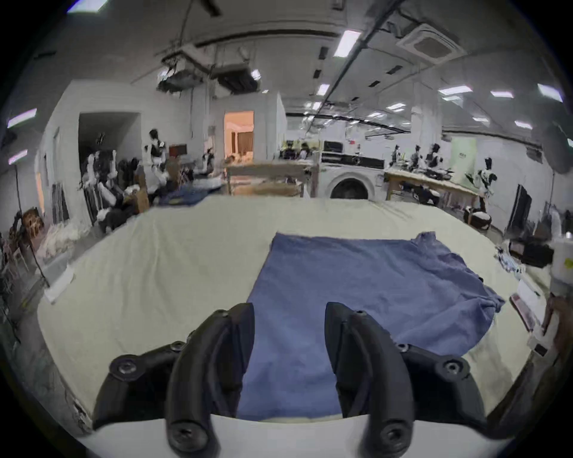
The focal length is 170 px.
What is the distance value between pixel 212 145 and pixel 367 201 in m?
6.229

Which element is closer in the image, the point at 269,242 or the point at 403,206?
the point at 269,242

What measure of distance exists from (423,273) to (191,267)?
0.612m

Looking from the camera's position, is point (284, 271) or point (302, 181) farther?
point (302, 181)

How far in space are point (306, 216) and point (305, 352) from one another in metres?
0.553

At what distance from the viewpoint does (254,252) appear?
0.454 metres

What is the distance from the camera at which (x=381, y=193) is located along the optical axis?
1376 mm

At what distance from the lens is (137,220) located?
2.034 ft

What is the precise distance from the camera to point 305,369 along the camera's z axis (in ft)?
0.613

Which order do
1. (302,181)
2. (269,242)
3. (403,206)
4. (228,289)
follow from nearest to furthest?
(228,289), (269,242), (403,206), (302,181)

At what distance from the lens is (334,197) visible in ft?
4.679

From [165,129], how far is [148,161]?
7.467 feet

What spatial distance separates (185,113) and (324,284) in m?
6.812

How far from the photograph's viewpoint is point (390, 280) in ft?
1.134

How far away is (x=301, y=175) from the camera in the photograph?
1557mm

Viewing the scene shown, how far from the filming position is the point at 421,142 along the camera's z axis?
441.0cm

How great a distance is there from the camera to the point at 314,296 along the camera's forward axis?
31.8 cm

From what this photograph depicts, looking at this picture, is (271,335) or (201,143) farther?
(201,143)

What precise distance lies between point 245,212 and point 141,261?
46.3 cm

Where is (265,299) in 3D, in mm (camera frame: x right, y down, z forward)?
(-42, 135, 309)

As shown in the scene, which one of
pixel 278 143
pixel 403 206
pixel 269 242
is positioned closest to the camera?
pixel 269 242

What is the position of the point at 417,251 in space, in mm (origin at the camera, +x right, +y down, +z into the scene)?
(405, 69, 426)

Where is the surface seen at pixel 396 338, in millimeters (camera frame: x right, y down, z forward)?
(189, 188, 214)
